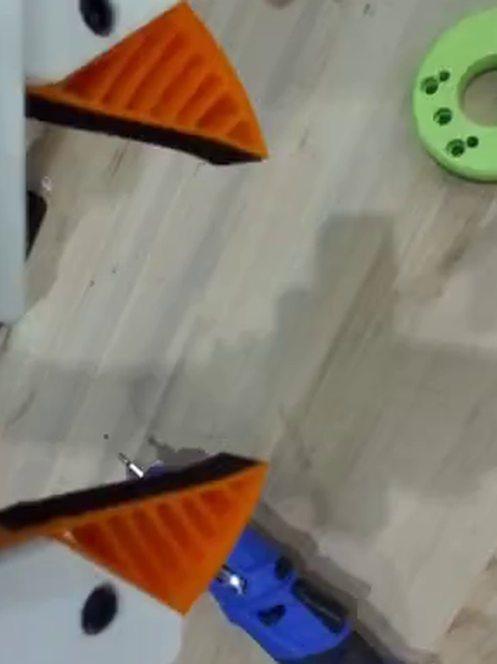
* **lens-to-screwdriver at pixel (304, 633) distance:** 36.8 cm.
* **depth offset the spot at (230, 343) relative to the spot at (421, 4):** 6.3 cm.
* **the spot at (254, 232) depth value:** 41.0 cm.
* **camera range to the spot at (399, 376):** 37.4 cm.
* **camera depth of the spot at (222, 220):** 42.0 cm.
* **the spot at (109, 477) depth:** 46.7 cm.
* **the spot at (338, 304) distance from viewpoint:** 38.8 cm.
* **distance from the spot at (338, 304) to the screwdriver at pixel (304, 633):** 19.0 cm.
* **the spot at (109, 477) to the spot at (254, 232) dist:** 20.8 cm.
